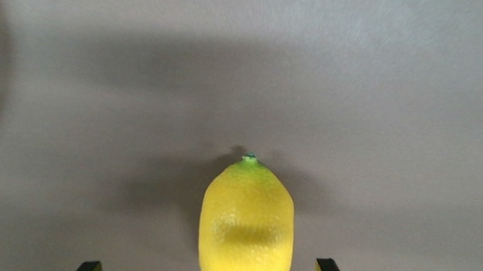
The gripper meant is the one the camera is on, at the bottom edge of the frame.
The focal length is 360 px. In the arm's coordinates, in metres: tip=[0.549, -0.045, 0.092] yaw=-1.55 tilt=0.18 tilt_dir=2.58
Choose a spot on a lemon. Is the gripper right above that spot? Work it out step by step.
Lemon: pixel (246, 215)
Where the gripper would land: (220, 221)
Error right in the picture ~ 0.014 m
Error up in the picture ~ 0.005 m
Picture right, in the arm's axes = (cos(yaw), sin(yaw)) = (cos(-1.55), sin(-1.55)) = (0.021, -1.000)
Picture up, in the arm's axes = (-sin(yaw), cos(yaw)) = (1.000, 0.021)
Move = error right * picture right + error up * picture up = 0.014 * (0.021, -1.000) + 0.005 * (1.000, 0.021) = (0.005, -0.014) m
Target = tip + move = (0.549, -0.045) + (0.005, -0.014) = (0.554, -0.059) m
Length of the move = sqrt(0.005**2 + (-0.014)**2) = 0.015 m
Lined up (within 0.02 m)? 0.015 < 0.02, so yes
